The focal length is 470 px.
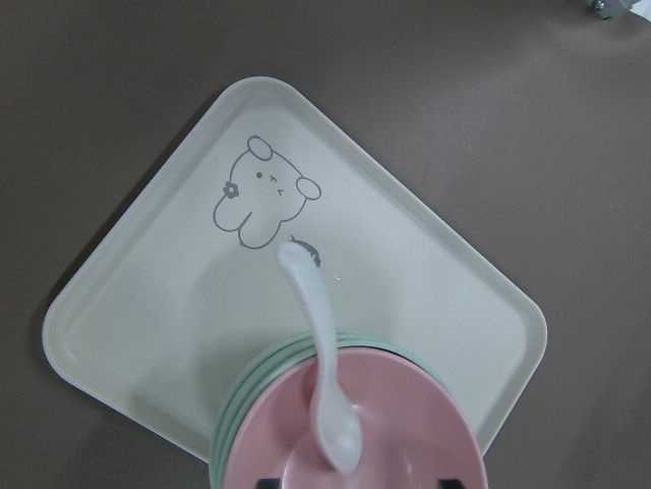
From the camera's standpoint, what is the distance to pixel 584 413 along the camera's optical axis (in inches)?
15.95

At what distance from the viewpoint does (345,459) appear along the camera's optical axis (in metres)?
0.281

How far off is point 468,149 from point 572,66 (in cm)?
12.8

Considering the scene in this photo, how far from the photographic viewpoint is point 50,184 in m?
0.274

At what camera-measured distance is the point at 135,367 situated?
28.9 cm

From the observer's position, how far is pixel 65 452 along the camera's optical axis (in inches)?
10.90

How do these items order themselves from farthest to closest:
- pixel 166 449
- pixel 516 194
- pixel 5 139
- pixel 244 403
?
1. pixel 516 194
2. pixel 166 449
3. pixel 5 139
4. pixel 244 403

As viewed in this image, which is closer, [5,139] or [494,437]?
[5,139]

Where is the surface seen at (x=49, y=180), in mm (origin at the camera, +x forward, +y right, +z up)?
(273, -160, 38)

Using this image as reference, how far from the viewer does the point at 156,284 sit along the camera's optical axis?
292 mm

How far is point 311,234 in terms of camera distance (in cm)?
32.4

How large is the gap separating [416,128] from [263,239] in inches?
5.55

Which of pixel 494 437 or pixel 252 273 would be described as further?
pixel 494 437

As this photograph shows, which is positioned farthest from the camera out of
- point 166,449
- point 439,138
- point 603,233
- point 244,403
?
point 603,233

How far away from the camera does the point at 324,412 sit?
0.863 feet

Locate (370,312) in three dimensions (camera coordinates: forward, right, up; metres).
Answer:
(0.338, 0.032, -0.046)

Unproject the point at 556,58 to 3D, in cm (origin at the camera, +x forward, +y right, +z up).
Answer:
(39.1, 19.1, 15.6)

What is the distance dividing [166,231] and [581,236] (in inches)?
13.14

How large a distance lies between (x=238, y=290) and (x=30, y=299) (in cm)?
11.9

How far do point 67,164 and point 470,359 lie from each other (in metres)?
0.308

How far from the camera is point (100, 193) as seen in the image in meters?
0.282

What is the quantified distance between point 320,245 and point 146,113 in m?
0.138

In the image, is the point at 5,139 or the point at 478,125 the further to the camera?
the point at 478,125
